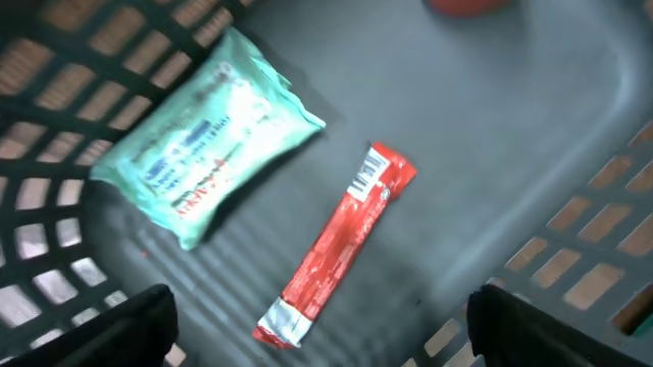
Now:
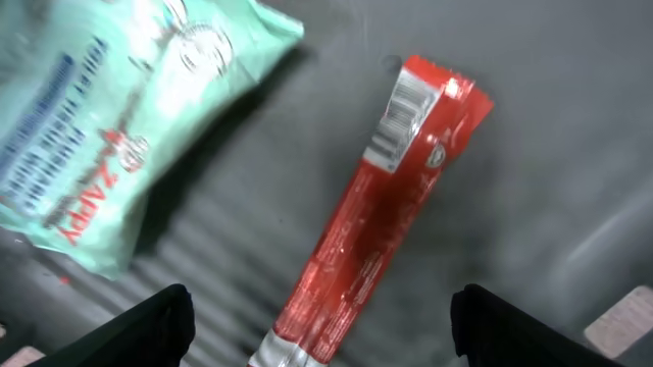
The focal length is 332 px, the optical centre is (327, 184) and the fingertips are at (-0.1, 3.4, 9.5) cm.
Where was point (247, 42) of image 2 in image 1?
[296, 126]
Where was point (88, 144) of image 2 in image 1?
[206, 164]
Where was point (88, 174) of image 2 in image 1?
[203, 180]
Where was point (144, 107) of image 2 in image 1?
[241, 150]
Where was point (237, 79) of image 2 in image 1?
[288, 142]
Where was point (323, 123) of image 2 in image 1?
[326, 172]
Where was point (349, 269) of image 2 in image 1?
[333, 256]
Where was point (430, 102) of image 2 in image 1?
[383, 166]
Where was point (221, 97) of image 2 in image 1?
[278, 150]
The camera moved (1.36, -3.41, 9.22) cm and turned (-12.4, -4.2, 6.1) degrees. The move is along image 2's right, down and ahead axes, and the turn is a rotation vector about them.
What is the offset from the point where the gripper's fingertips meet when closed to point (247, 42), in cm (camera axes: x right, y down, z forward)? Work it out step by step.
Match in image 1: (296, 126)
Lens distortion: small
With the camera's turn undone = (296, 126) rotated by (12.4, 4.2, -6.1) degrees = (309, 51)
Shift in x = 309 - 247 = 62 px
Pixels from centre = 309 - 327 = -18 px
Depth = (focal length * move right - pixels from centre * move ahead) / shift = (332 * 1.36 - (-18) * 9.22) / 62 = (451.52 - (-165.96)) / 62 = 617.48 / 62 = 10.0 cm
Right of the camera = (x - centre x) * depth / focal length = (247 - 327) * 10.0 / 332 = -2.4 cm
Down from the camera = (y - centre y) * depth / focal length = (42 - 184) * 10.0 / 332 = -4.3 cm
Offset = (right, down, depth) - fingertips = (-2.4, -4.3, 10.0) - (-0.1, 3.4, 9.5) = (-2.3, -7.7, 0.5) cm
Between the fingers? no
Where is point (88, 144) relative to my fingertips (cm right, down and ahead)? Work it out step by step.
Match in image 1: (206, 164)
Lens distortion: small
With the camera's turn undone = (206, 164) rotated by (12.4, 4.2, -6.1) degrees = (224, 103)
Shift in x = 224 - 88 = 136 px
Pixels from centre = 224 - 327 = -103 px
Depth = (focal length * move right - pixels from centre * move ahead) / shift = (332 * 1.36 - (-103) * 9.22) / 136 = (451.52 - (-949.66)) / 136 = 1401.18 / 136 = 10.3 cm
Right of the camera = (x - centre x) * depth / focal length = (88 - 327) * 10.3 / 332 = -7.4 cm
Down from the camera = (y - centre y) * depth / focal length = (144 - 184) * 10.3 / 332 = -1.2 cm
Offset = (right, down, depth) - fingertips = (-7.4, -1.2, 10.3) - (-0.1, 3.4, 9.5) = (-7.3, -4.6, 0.8) cm
Between the fingers? no
